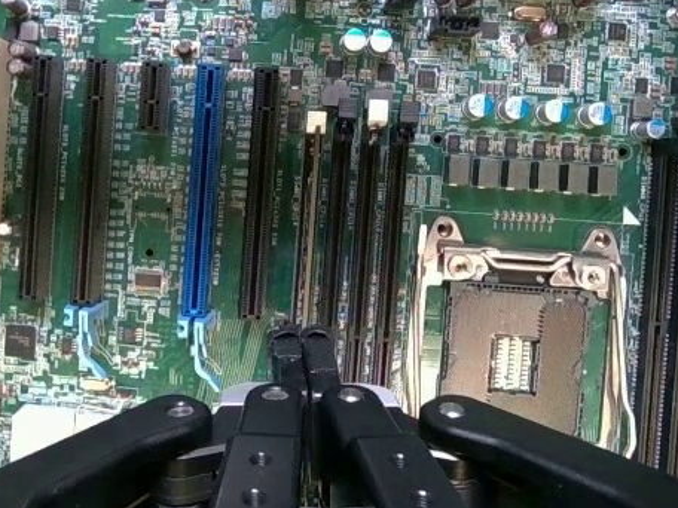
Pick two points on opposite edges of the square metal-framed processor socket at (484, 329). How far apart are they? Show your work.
True size ≈ 7.5 cm
Opposite edges: (410, 324), (623, 339)
Size in pixels = sqrt((623 - 410)^2 + (339 - 324)^2) = 214 px
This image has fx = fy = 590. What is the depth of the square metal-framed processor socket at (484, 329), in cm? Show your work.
Depth = focal length * true size / size in pixels = 590 * 7.5 / 214 = 20.7 cm
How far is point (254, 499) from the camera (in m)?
0.075
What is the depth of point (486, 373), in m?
0.211
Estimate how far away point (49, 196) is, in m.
0.219
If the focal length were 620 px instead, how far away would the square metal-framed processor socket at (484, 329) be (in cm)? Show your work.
Depth = focal length * true size / size in pixels = 620 * 7.5 / 214 = 21.7 cm
